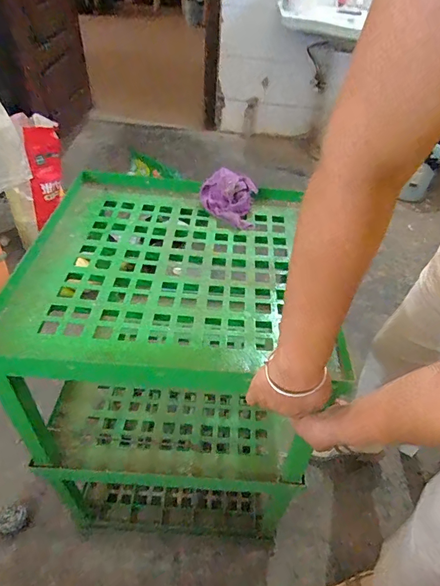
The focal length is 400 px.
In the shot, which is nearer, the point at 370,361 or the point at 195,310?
the point at 195,310

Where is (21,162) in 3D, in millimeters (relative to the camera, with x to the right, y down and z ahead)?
(-707, -465, 1475)

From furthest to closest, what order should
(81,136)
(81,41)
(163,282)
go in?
(81,136) > (81,41) > (163,282)

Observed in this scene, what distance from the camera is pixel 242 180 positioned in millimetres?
806

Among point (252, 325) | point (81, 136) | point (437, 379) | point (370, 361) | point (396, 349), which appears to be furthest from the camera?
point (81, 136)

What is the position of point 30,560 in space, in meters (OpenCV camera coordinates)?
(-0.451, 0.639, 0.935)

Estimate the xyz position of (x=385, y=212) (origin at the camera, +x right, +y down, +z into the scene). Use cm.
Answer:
(13.5, -6.5, 32.1)

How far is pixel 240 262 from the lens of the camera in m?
0.709

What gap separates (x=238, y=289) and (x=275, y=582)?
29.42 inches

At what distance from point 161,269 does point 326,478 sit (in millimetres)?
772

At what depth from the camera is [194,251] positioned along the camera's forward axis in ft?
2.370

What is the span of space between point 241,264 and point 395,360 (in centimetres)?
34.2

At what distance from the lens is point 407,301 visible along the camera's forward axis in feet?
2.285

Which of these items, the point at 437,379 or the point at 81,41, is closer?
the point at 437,379

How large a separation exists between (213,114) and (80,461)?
2.467 m

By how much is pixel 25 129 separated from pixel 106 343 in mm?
1214

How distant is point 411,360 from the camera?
2.255 feet

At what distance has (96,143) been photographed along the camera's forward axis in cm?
269.1

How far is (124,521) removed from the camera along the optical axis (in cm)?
94.2

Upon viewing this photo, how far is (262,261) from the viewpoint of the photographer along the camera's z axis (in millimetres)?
710

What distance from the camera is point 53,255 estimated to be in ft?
2.255

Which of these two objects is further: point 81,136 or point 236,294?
point 81,136

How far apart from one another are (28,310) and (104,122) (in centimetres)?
237.3
